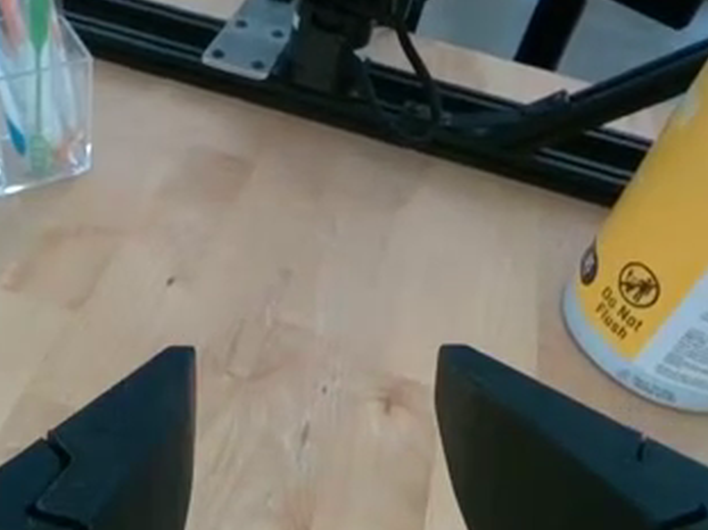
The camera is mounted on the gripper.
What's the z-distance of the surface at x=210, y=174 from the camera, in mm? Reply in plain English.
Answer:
The distance between the lens and the surface at x=210, y=174 is 464 mm.
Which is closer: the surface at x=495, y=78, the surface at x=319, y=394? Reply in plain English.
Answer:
For the surface at x=495, y=78 versus the surface at x=319, y=394, closer to the camera is the surface at x=319, y=394.
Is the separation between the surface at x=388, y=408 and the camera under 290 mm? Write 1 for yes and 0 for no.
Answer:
0
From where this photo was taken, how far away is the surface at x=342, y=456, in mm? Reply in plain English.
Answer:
The surface at x=342, y=456 appears at a camera distance of 342 mm.
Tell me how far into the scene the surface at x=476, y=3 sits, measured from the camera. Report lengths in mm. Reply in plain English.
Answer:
From the viewpoint of this photo, the surface at x=476, y=3 is 2155 mm away.
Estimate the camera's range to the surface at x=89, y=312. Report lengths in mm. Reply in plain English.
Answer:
The distance between the lens and the surface at x=89, y=312 is 362 mm.
